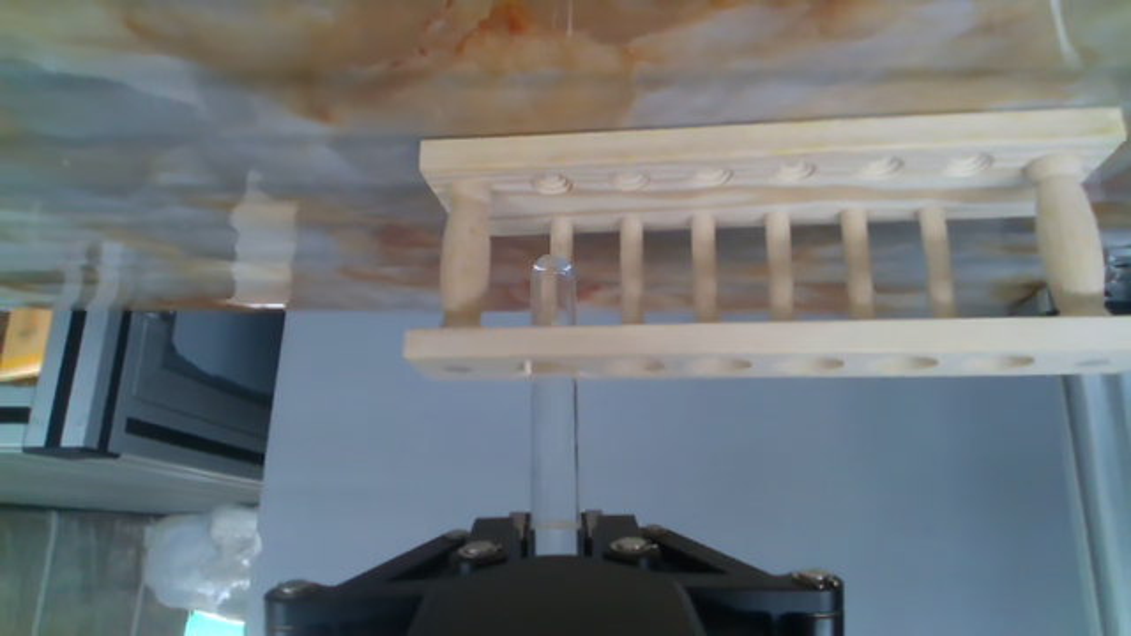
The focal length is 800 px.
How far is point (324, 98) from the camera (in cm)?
25.7
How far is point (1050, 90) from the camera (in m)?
0.248
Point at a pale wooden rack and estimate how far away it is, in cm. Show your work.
Location: (850, 174)
Endpoints: (761, 124), (768, 375)
Size in pixels = sqrt((768 - 761)^2 + (375 - 124)^2) = 251 px
Physical size: about 8.3 cm
Distance = focal length * physical size / size in pixels = 800 * 8.3 / 251 = 26.5 cm
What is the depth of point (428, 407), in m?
0.622
